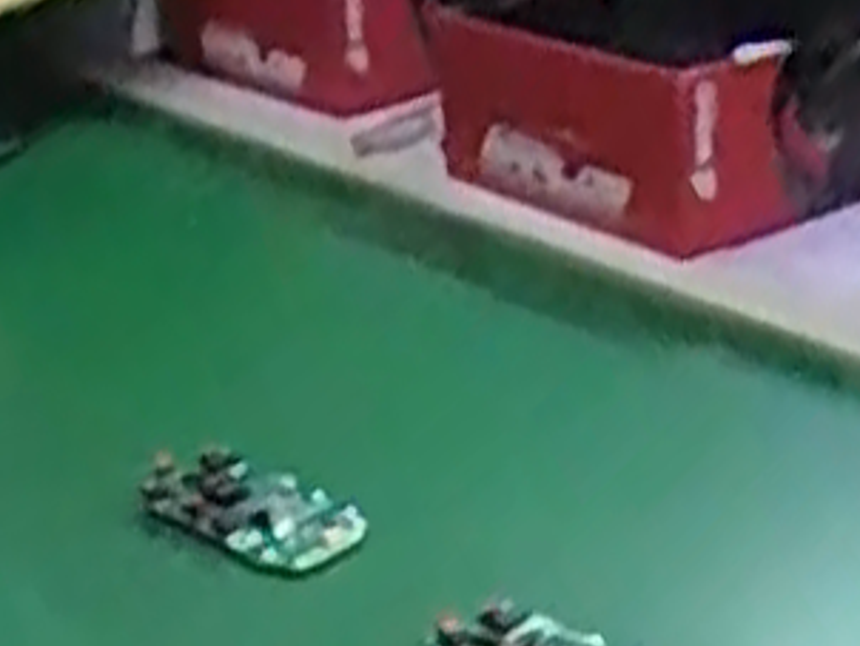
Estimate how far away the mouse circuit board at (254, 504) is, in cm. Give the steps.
Opposite edges: (153, 458), (348, 554)
True size ≈ 8.0 cm
Size in pixels = √((348 − 153)² + (554 − 458)²) = 217 px
Focal length ≈ 1980 px
Depth = focal length × true size / size in pixels = 1980 × 8.0 / 217 = 73.0 cm
